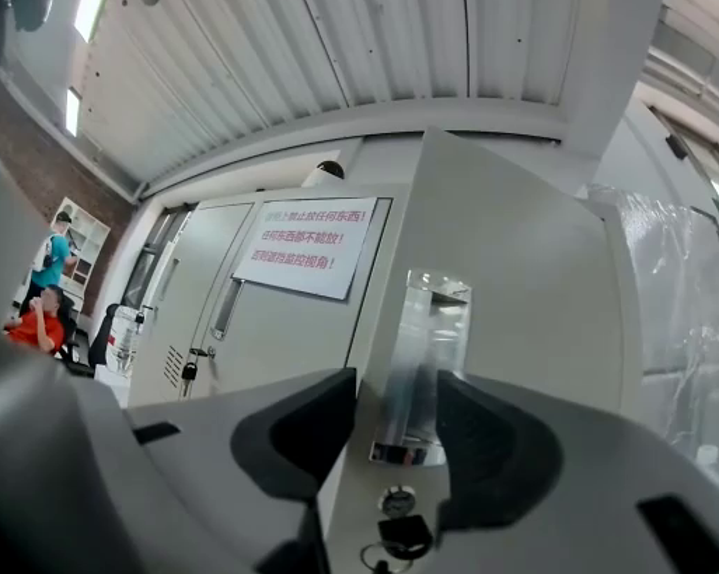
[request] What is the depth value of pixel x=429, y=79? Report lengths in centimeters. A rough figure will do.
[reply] around 78 cm
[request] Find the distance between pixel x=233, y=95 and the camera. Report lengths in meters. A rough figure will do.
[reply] around 1.15 m
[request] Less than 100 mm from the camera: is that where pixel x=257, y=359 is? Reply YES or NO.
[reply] NO
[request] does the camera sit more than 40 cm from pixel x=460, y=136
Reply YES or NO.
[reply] YES
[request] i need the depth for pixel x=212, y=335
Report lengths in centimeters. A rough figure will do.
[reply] around 32 cm
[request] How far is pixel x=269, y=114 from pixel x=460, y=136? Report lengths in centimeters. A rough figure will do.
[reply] around 139 cm
